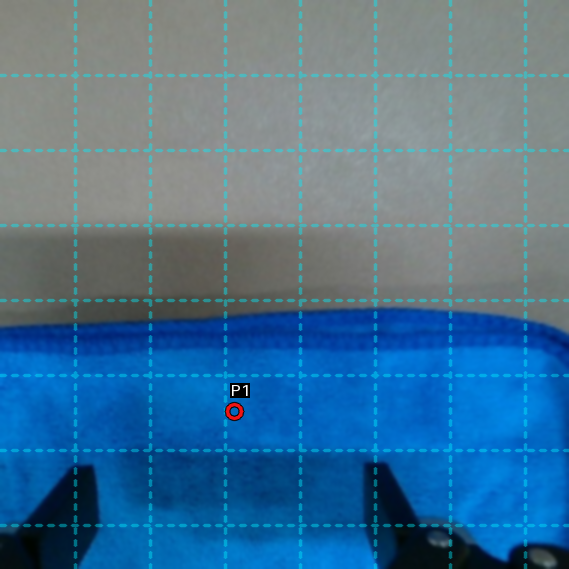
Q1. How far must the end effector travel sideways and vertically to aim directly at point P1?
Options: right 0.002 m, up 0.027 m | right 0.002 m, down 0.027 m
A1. right 0.002 m, up 0.027 m

